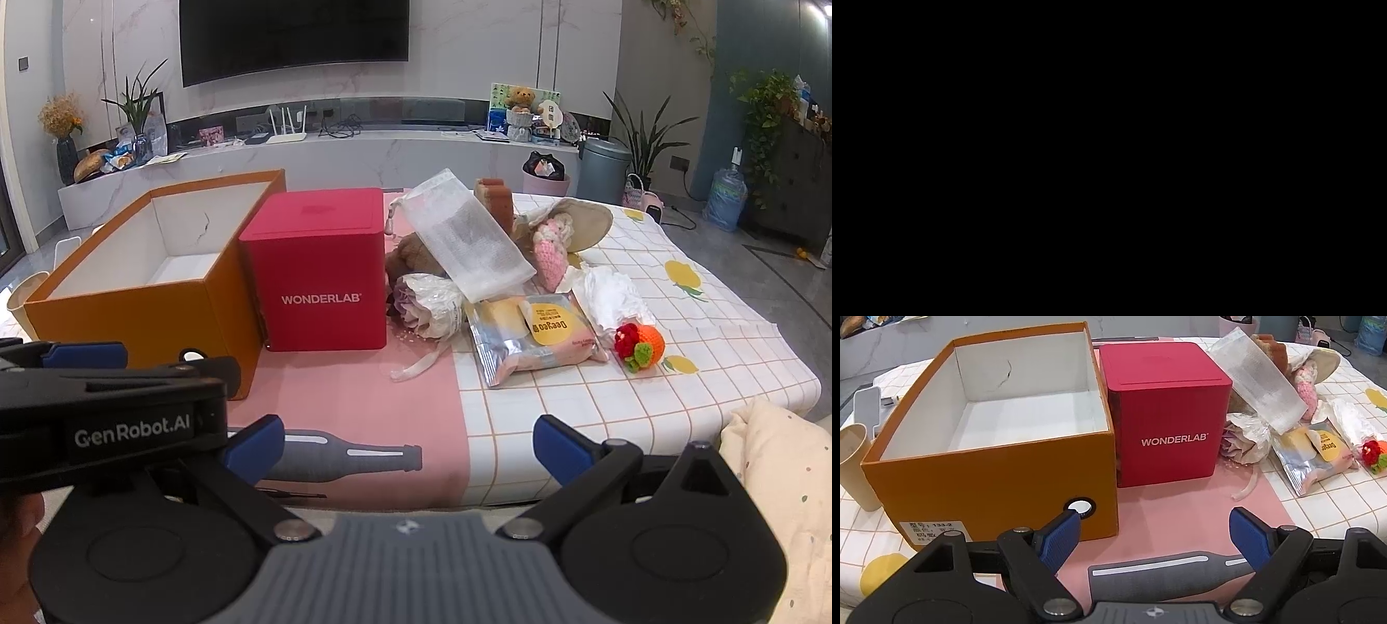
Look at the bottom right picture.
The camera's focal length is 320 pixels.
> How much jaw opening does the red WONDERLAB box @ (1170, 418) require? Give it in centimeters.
~11.0 cm
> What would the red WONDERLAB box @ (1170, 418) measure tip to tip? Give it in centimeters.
~15.4 cm
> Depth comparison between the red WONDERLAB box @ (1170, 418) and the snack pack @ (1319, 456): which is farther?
the snack pack
